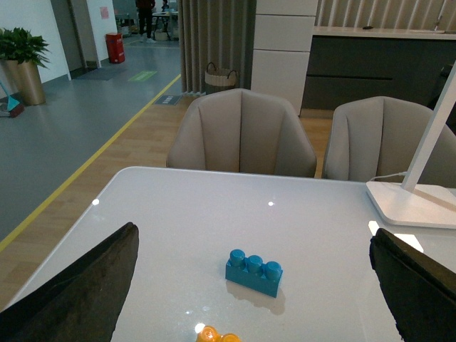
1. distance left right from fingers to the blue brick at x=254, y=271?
3.6 cm to the right, approximately.
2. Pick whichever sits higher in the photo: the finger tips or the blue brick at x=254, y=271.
The finger tips are higher in the photo.
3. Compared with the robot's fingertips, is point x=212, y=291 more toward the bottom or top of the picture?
Point x=212, y=291 is closer to the bottom edge than the robot's fingertips.
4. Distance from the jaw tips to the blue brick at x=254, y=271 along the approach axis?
24.6 cm in the pointing direction.
